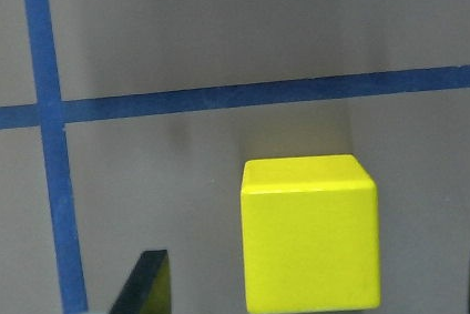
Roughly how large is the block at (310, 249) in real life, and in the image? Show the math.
True size ≈ 6.2 cm
Edges: (306, 156), (314, 310)
Size in pixels = √((314 − 306)² + (310 − 156)²) = 154 px
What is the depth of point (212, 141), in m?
0.230
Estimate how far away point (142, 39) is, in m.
0.225
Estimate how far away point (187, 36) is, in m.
0.225
